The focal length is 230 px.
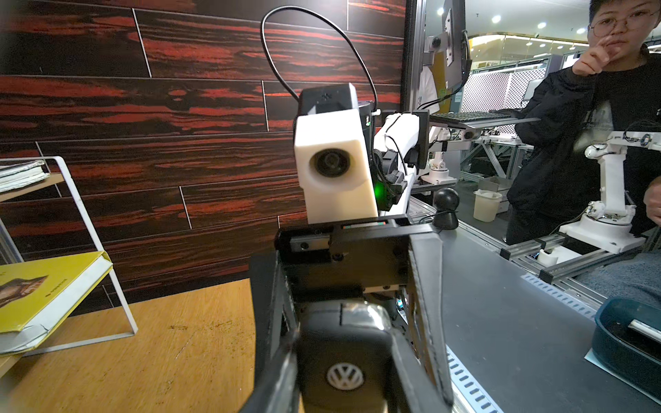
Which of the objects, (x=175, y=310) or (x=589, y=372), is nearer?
(x=589, y=372)

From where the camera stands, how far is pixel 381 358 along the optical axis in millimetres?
70

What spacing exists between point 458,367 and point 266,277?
0.45 metres

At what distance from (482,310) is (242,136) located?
27.35 inches

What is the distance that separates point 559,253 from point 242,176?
96.3cm

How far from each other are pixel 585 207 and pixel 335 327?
44.98 inches

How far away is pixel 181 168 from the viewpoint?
0.55 meters

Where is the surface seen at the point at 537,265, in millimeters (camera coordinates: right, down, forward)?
(584, 155, 679)

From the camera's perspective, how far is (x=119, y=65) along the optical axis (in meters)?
0.46

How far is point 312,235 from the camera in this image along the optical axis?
0.16 meters

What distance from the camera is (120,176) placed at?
1.682ft

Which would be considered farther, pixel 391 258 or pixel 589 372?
pixel 589 372

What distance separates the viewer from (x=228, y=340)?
1.575 feet

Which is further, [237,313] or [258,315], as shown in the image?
[237,313]

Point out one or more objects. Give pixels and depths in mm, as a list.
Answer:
- black car key (345, 376): 71 mm

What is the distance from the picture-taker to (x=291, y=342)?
0.240 feet

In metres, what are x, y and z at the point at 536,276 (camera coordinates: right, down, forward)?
(0.546, 0.175, 0.637)

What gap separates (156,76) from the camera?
48.2 centimetres
